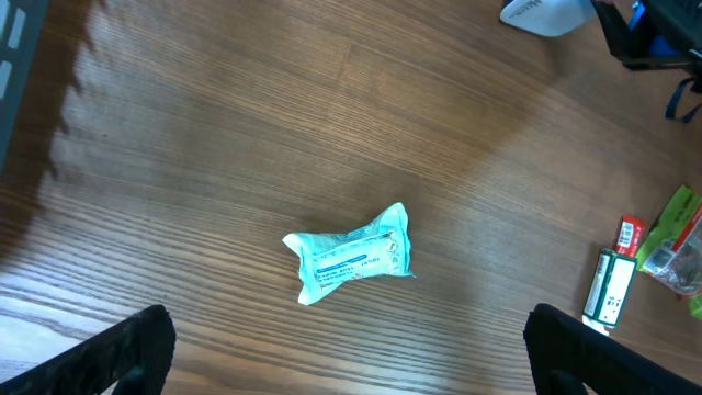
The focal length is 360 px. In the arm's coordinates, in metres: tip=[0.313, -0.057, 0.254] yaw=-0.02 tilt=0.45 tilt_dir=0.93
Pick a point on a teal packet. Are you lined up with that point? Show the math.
Teal packet: at (364, 252)
Where the gripper would land: (278, 206)
Offset right in the picture ≈ 0.076 m
Offset up in the picture ≈ -0.039 m
Picture right, in the arm's axes = (cos(yaw), sin(yaw)) = (cos(-0.02), sin(-0.02)) = (1.000, -0.020)
Picture up, in the arm's axes = (-sin(yaw), cos(yaw)) = (0.020, 1.000)
Move = offset right × picture right + offset up × picture up = 0.076 × (1.000, -0.020) + (-0.039) × (0.020, 1.000) = (0.075, -0.041) m
New position = tip + move = (0.313, -0.057) + (0.075, -0.041) = (0.388, -0.098) m
Length of the move = √(0.075² + (-0.041)²) = 0.085 m
Lined up (within 0.02 m)? 0.085 ≥ 0.02, so no
